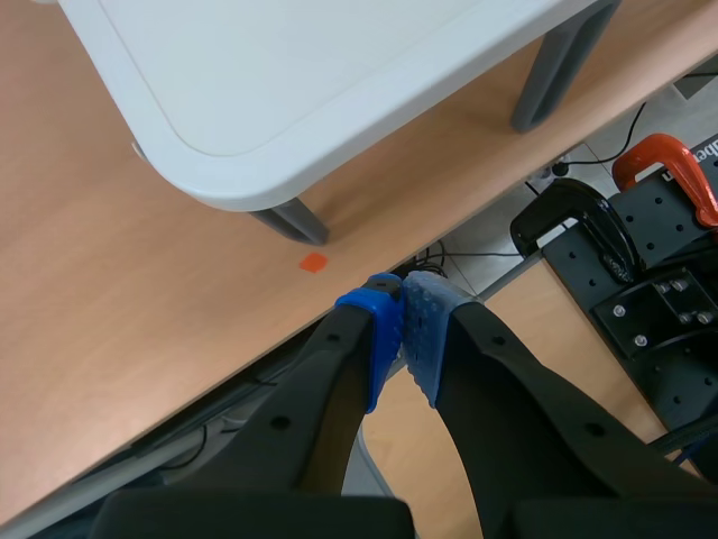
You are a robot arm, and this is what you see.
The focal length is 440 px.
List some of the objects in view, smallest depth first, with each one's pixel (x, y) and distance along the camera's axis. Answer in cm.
- white plastic step stool: [242, 106], 23.1 cm
- black perforated metal plate: [677, 381], 38.2 cm
- red clamp: [663, 148], 39.5 cm
- black clamp: [564, 199], 41.8 cm

